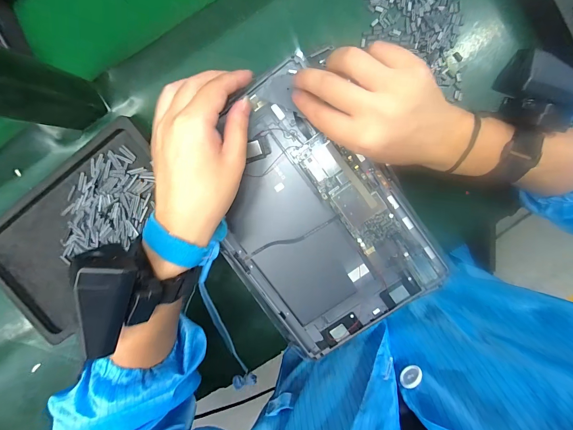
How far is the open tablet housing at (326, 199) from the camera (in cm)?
27.7
